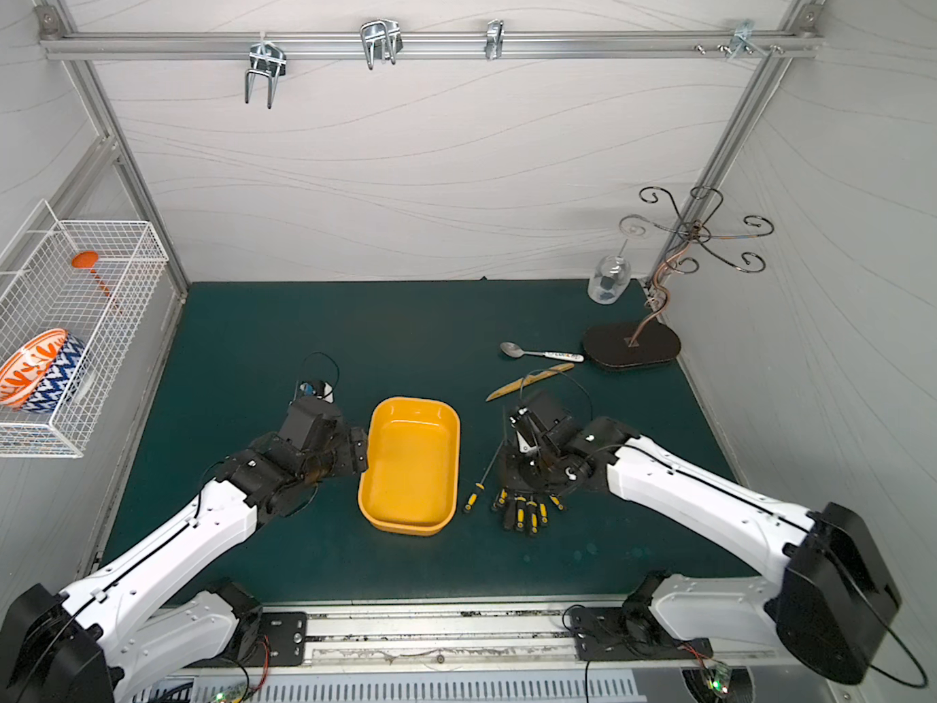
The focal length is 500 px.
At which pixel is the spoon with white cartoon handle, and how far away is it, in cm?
(506, 348), 109.5 cm
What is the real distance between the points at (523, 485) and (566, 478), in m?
0.147
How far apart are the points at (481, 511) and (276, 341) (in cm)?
55.6
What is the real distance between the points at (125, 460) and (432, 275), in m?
0.788
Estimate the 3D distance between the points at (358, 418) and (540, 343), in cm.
45.9
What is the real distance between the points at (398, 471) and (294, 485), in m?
0.360
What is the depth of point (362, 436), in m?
0.752
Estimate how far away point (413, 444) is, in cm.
94.9
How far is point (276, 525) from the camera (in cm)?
57.8
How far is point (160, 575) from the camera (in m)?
0.456
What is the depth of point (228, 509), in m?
0.532
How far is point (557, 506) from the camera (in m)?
0.878
